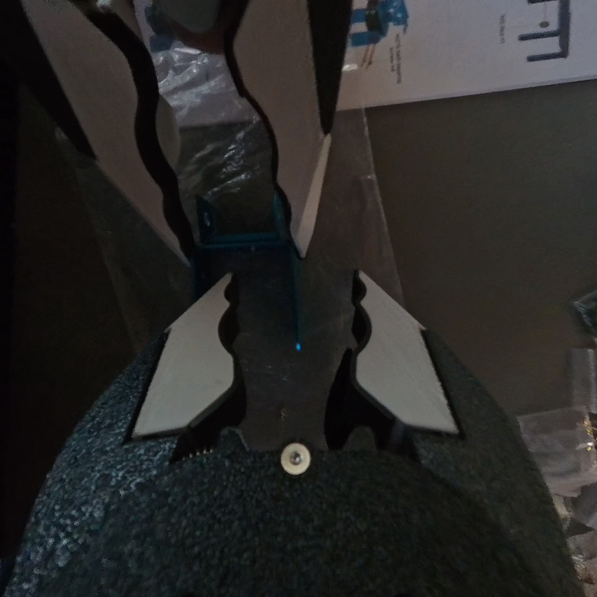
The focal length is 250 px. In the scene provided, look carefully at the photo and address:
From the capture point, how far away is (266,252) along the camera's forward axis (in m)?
0.156

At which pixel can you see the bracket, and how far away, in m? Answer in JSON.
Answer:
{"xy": [239, 240], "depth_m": 0.136}

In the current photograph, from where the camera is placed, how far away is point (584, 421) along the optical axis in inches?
6.46

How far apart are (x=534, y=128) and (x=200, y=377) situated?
0.221 meters

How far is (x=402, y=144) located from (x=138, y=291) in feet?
0.609

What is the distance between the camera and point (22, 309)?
16.1 centimetres

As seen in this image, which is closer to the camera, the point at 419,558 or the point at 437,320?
the point at 419,558

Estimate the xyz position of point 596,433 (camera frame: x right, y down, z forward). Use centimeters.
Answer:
(19.7, 8.9, 16.5)

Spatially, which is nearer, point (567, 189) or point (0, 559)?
point (567, 189)

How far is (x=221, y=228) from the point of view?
0.509 ft

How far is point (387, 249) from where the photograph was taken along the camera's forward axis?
156mm

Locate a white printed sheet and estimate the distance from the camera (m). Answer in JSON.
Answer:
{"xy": [452, 48], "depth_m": 0.143}

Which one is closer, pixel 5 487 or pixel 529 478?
pixel 529 478

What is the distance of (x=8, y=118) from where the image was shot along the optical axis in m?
0.148

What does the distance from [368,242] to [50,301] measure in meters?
0.206

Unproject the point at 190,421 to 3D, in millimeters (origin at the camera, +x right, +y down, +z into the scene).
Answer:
(-27, 31, 62)

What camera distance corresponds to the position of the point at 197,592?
0.120ft

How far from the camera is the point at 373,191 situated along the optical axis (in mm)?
152

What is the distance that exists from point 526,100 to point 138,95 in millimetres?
202
